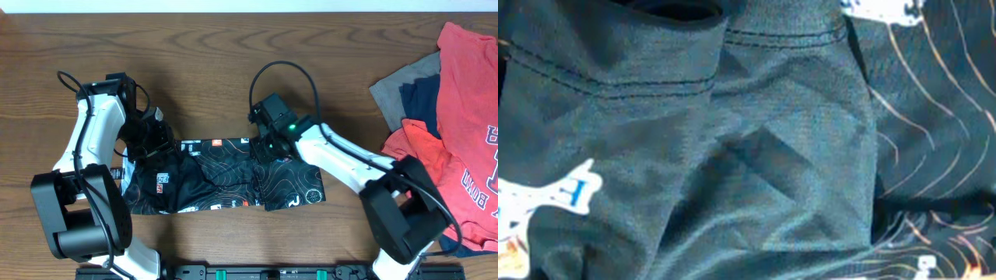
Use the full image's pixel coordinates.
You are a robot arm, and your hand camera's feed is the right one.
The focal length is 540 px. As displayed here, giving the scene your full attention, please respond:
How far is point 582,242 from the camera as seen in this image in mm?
173

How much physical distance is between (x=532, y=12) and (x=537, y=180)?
43 mm

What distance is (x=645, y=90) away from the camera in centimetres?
12.4

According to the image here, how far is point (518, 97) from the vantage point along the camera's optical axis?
0.405ft

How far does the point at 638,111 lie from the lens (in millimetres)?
129

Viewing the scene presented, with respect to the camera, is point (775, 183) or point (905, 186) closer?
point (775, 183)

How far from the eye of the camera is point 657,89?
0.410ft

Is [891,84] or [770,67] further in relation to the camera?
[891,84]

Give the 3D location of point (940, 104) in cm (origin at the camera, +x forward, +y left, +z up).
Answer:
(18.2, -6.6, 1.2)

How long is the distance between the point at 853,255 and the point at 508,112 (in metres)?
0.14

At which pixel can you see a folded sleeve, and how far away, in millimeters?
(687, 111), 135 millimeters

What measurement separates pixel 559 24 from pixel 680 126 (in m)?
0.04

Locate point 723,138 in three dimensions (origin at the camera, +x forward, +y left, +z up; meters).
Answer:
(0.164, 0.007, 0.000)

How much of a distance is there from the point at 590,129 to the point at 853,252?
0.12m

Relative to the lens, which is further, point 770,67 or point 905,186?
point 905,186

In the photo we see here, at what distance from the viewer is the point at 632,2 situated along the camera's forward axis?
125mm

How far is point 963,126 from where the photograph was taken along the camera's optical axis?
197mm

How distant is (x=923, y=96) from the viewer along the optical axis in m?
0.18
